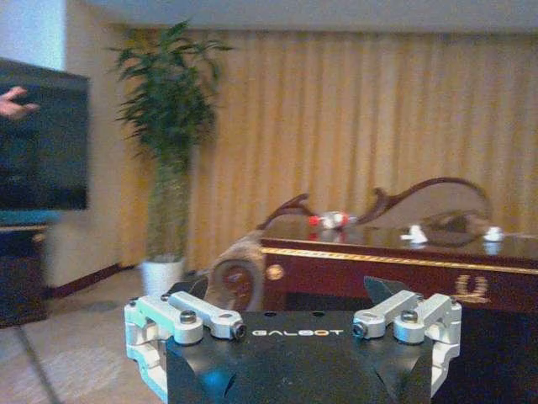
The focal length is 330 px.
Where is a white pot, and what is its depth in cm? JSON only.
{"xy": [160, 275], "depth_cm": 242.1}
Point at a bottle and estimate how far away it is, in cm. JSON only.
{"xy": [333, 219], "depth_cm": 119.5}
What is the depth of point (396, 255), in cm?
91.2
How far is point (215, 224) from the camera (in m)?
3.158
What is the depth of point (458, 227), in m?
2.117
